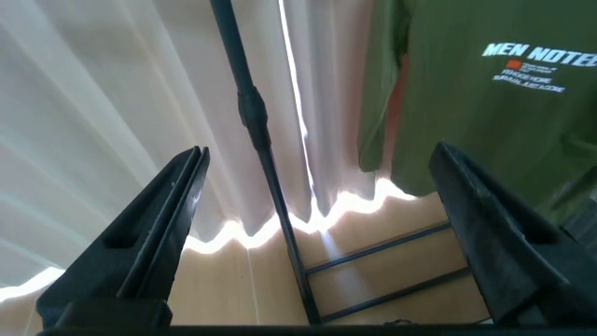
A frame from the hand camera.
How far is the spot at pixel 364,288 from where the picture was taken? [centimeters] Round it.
101
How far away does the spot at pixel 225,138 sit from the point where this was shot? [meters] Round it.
0.78
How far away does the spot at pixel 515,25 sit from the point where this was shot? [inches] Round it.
14
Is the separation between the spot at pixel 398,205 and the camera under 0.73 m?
No.
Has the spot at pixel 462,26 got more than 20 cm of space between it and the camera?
Yes.
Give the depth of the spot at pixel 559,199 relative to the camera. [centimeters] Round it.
46
